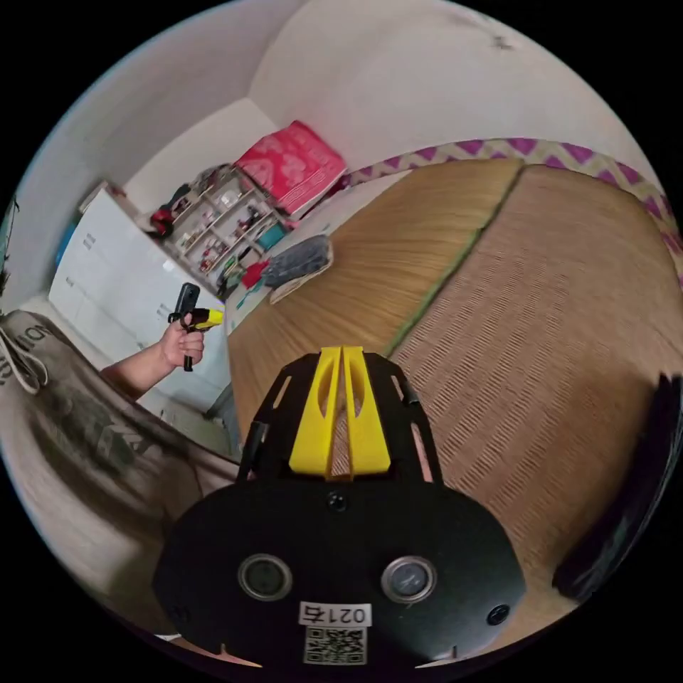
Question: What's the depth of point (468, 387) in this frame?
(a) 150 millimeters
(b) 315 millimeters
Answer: b

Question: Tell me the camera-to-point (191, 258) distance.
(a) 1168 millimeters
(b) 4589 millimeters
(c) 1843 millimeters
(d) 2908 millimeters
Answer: c

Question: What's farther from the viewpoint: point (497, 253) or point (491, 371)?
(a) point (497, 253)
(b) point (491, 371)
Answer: a

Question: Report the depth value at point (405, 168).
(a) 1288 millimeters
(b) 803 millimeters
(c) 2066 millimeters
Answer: a

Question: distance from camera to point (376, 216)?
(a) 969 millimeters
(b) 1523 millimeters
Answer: a

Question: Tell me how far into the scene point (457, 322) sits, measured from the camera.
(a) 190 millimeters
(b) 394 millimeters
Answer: b

